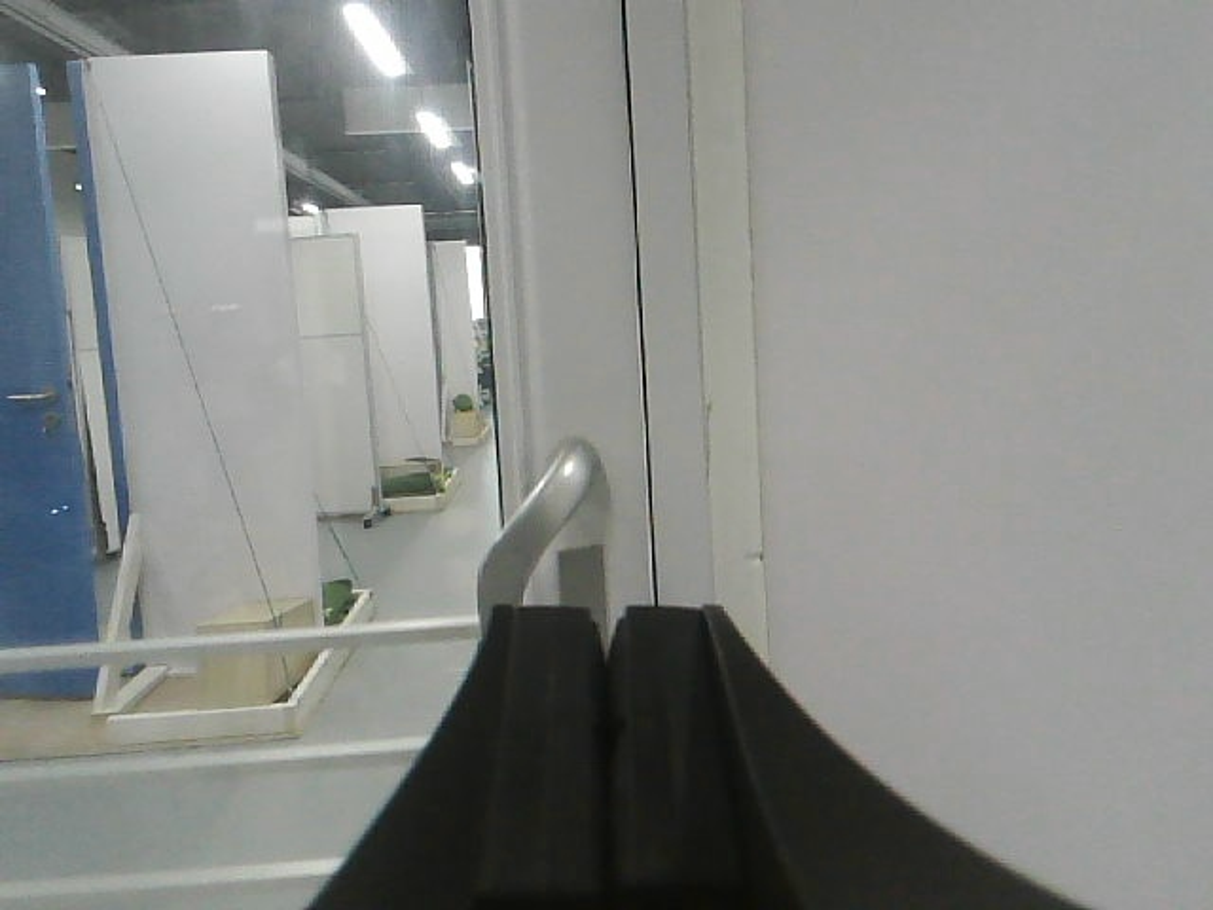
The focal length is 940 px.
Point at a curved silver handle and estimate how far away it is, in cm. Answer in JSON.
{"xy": [548, 512], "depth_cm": 48.4}
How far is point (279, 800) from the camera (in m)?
0.53
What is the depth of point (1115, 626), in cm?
55.2
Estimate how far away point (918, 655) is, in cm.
54.5
